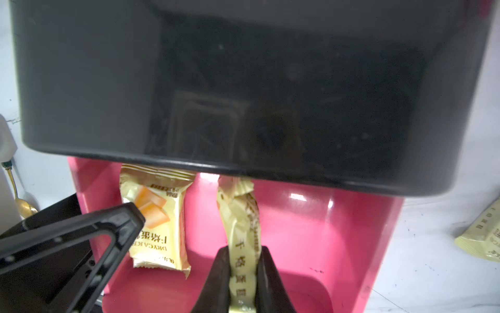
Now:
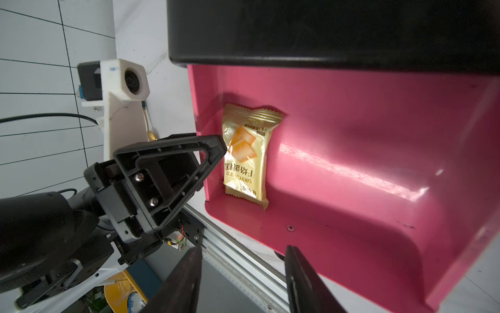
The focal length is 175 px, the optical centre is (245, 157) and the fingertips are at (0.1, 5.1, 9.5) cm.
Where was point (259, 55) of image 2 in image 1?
[150, 159]
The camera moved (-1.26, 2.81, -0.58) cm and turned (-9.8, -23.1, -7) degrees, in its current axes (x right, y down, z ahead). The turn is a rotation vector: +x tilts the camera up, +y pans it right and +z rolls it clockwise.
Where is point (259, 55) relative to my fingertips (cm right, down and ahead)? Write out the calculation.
Match in image 1: (150, 159)
Lens distortion: small, but non-square pixels can throw off triangulation
Depth by eye ≈ 7.8 cm
Right of the camera ≈ 0.6 cm
Down from the camera ≈ -4.2 cm
From the fingertips = (right, down, depth) − fingertips = (0.6, -4.2, 7.8) − (0.1, 5.1, 9.5) = (0.5, -9.3, -1.7) cm
Between the fingers? no
